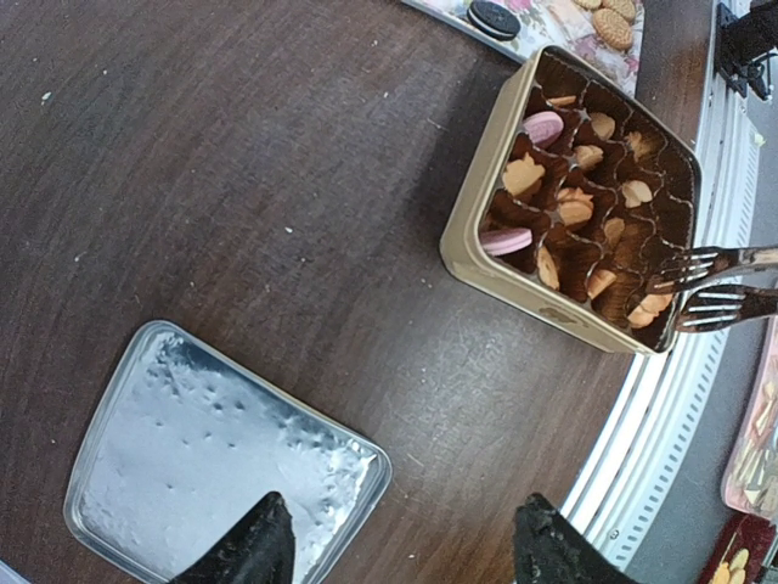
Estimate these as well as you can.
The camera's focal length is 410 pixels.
If I put my fingers on the left side of the lid at pixel (206, 450), from the camera's view, are they between the lid at pixel (206, 450) and the metal rail at pixel (681, 400)? -> no
To centre the metal rail at pixel (681, 400) in view, should the wrist camera pan right or left? -> right
From the camera's view, is it false that the lid at pixel (206, 450) is to the right of the gripper? -> yes
